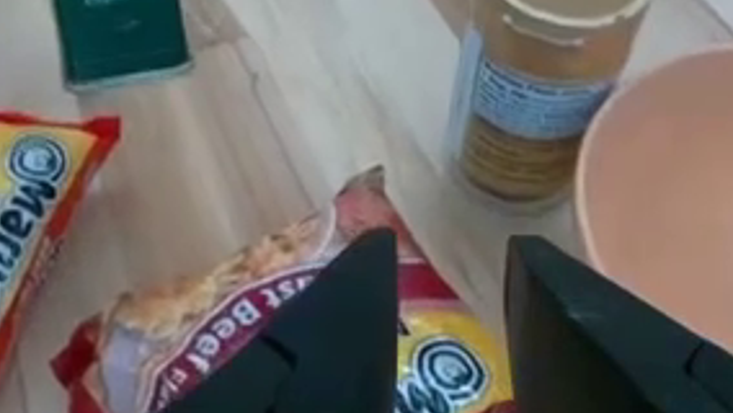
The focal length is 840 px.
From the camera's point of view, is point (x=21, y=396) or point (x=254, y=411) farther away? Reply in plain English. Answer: Point (x=21, y=396) is deeper.
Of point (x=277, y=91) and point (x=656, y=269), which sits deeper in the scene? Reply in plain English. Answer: Point (x=277, y=91) is further.
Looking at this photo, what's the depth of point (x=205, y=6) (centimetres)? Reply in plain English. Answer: Looks like 40.7 centimetres.
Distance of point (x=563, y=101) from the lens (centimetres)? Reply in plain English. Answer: Roughly 28.2 centimetres.
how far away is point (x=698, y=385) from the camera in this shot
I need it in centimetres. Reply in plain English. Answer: Roughly 6.7 centimetres.
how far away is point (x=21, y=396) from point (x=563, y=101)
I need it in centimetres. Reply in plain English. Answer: I'd say 21.4 centimetres.
